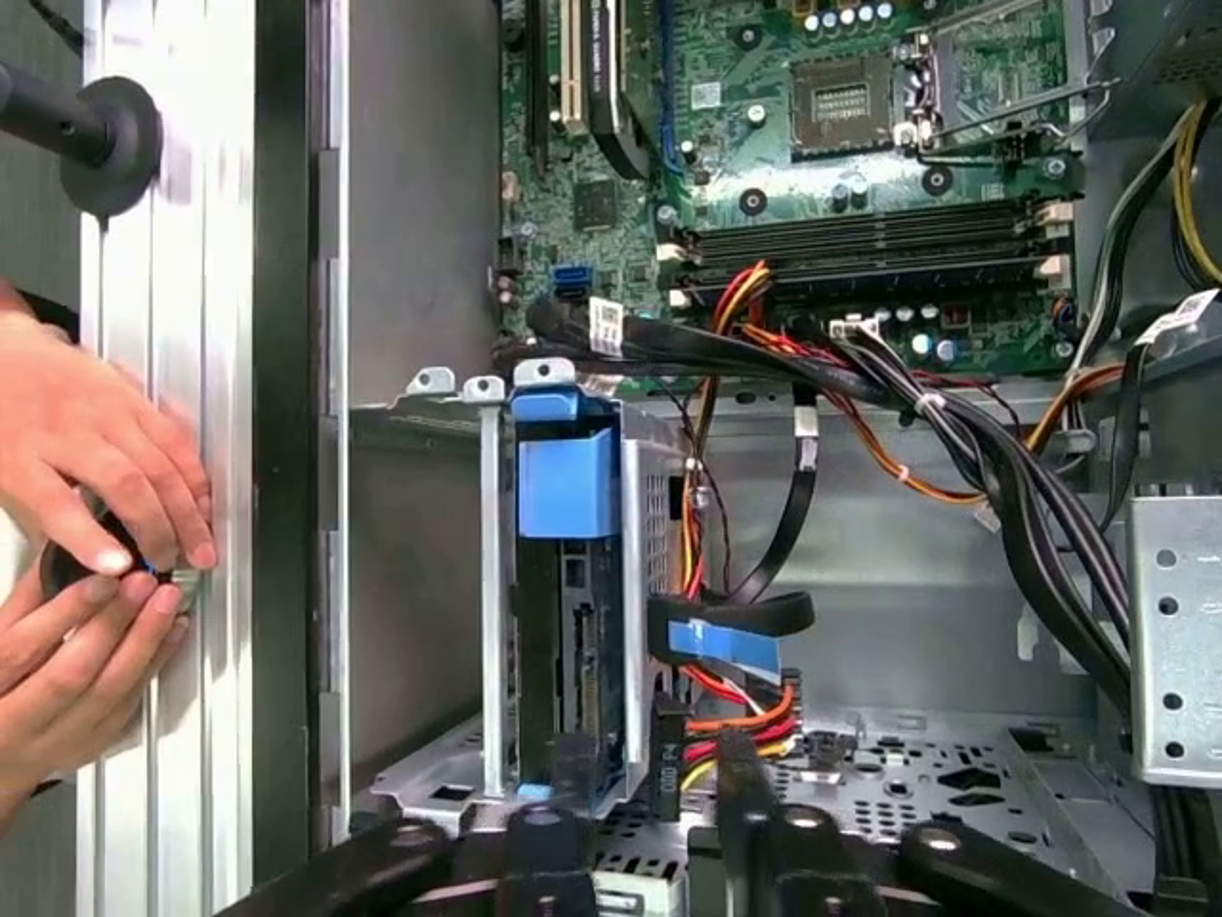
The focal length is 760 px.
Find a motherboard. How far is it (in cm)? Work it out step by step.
Position in the image: (875, 151)
Opposite edges: (503, 187), (1079, 187)
Size in the image = 1079 - 503 = 576 px
Actual size ~ 24.5 cm
Distance from the camera = focal length * actual size / size in the image = 760 * 24.5 / 576 = 32.3 cm
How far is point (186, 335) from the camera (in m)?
0.439
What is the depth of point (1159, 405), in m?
0.219
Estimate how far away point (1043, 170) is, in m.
0.297
